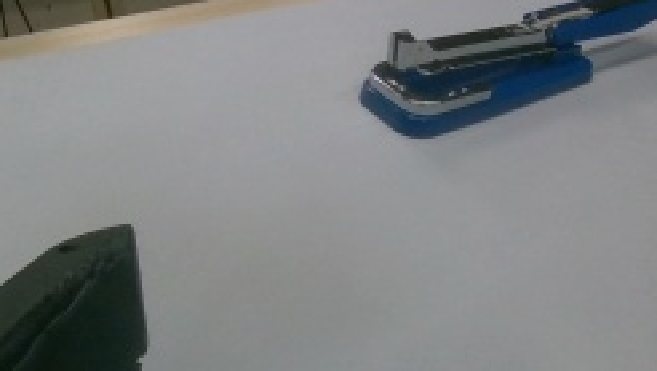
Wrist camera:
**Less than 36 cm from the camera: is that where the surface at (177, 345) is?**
yes

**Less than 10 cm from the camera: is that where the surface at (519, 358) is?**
no

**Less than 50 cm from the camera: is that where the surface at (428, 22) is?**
yes

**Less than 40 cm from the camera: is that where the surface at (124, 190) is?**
yes

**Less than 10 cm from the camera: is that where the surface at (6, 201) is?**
no

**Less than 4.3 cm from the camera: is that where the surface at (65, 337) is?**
no

